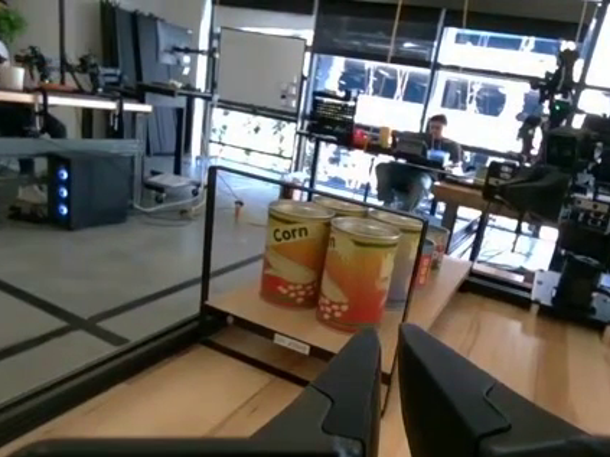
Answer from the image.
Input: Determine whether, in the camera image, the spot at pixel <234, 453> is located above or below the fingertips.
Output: below
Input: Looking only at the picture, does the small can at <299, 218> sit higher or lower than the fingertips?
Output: higher
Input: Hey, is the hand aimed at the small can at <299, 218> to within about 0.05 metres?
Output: no
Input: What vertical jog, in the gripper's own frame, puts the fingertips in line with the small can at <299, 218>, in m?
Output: down 0.057 metres
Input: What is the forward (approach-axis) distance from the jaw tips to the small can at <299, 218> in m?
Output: 0.339 metres
